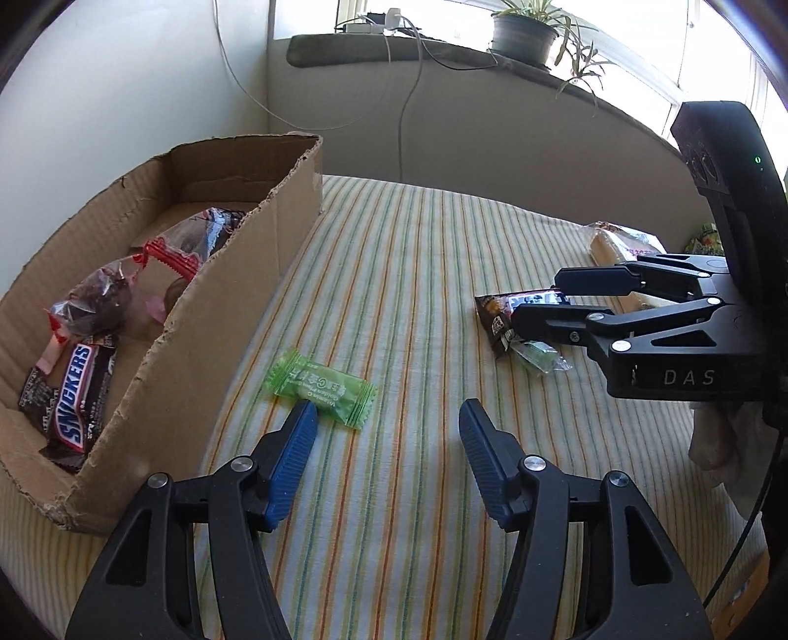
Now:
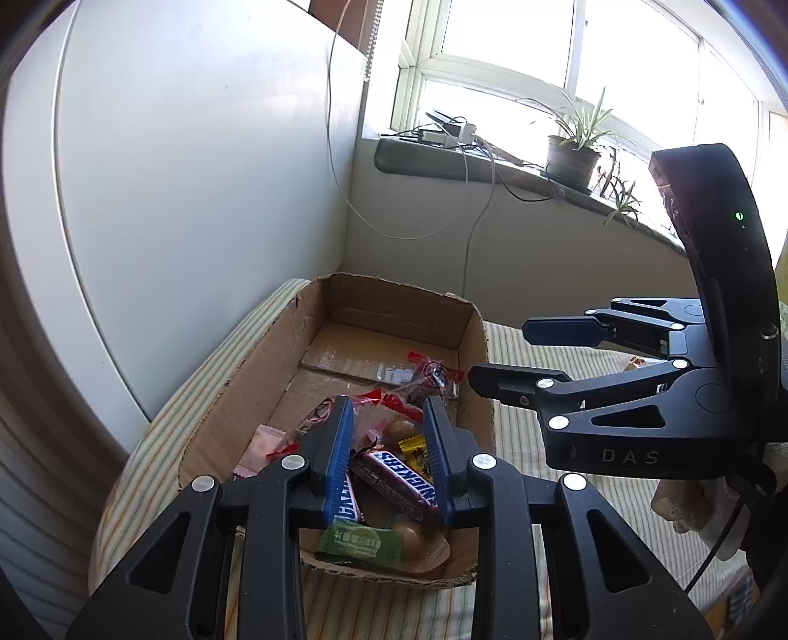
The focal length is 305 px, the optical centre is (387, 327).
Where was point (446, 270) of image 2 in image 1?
[379, 160]
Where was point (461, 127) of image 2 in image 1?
[385, 13]
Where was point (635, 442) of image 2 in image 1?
on the gripper
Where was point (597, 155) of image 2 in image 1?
[550, 29]
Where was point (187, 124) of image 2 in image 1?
out of view
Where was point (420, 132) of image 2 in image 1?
[344, 26]
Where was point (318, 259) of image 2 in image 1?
hidden
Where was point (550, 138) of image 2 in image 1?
[495, 16]
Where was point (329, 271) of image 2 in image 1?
hidden
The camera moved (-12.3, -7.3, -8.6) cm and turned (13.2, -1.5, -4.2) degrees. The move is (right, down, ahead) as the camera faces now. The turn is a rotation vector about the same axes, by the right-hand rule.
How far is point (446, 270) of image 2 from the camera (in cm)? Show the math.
In image 1: (379, 160)
Lens distortion: too large to triangulate
Estimated depth ≈ 71.3 cm
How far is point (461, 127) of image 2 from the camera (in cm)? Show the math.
In image 1: (385, 13)
Lens distortion: too large to triangulate
Estimated depth ≈ 59.3 cm
